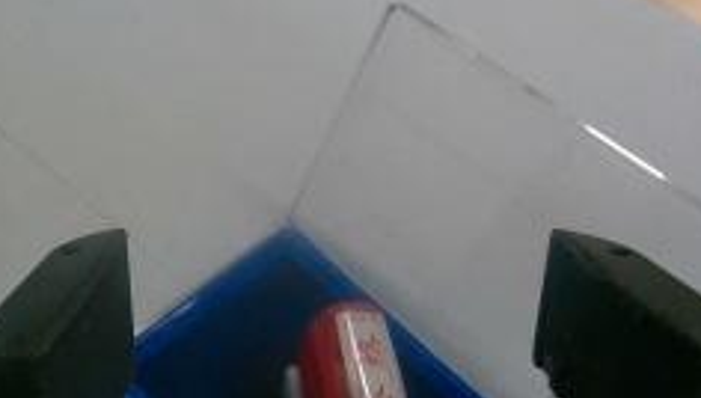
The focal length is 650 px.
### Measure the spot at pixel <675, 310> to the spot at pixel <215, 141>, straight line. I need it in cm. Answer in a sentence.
The distance is about 21.2 cm.

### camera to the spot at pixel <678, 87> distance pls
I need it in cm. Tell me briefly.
Roughly 33.6 cm from the viewpoint.

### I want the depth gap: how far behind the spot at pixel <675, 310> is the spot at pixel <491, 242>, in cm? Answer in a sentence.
The gap is 17.6 cm.

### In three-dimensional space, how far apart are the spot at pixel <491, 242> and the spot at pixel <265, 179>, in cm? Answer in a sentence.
My estimate is 9.2 cm.

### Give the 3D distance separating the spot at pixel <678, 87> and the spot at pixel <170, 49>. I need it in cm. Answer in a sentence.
I get 24.6 cm.

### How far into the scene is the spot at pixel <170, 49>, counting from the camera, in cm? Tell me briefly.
Around 29.6 cm.

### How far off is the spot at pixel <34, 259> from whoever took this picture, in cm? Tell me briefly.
Somewhere near 21.8 cm.

